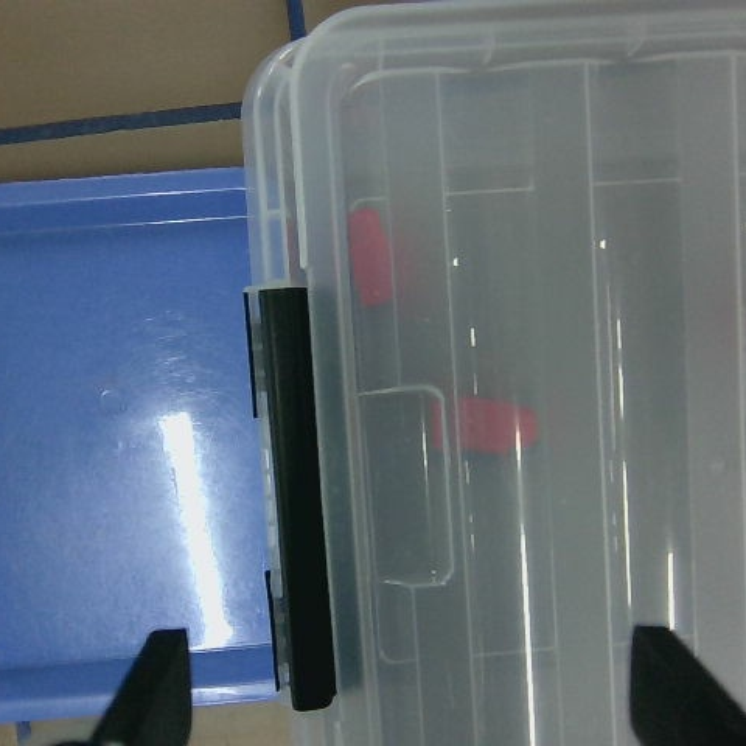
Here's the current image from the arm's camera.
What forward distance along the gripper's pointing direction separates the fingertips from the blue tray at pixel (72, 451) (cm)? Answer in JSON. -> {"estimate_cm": 30.6}
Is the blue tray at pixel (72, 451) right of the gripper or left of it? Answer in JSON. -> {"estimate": "left"}
